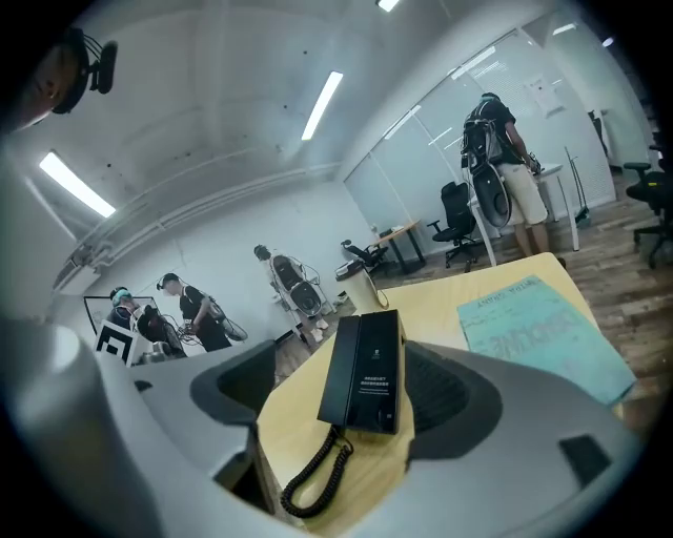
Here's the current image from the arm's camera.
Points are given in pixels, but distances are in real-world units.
[request] Please give distance of the spot at pixel (238, 187) from the spot at pixel (288, 136).
[reply] 1.31 m
[request] The spot at pixel (276, 396) is it farther from camera than the spot at pixel (348, 220)?
[reply] No
[request] Can you tell how far the spot at pixel (288, 136) is from the camera?
[reply] 2.37 m
[request] Estimate the camera's range to the spot at pixel (227, 367).
[reply] 0.05 m
[request] I'd like to know which is nearer the camera: the spot at pixel (320, 321) or the spot at pixel (319, 393).
[reply] The spot at pixel (319, 393)
[request] Now find how far the spot at pixel (276, 396) is from the spot at pixel (348, 220).
[reply] 3.68 m
[request] What is the distance between the spot at pixel (227, 367) and the spot at pixel (320, 321), measured point to point?
[reply] 2.51 m
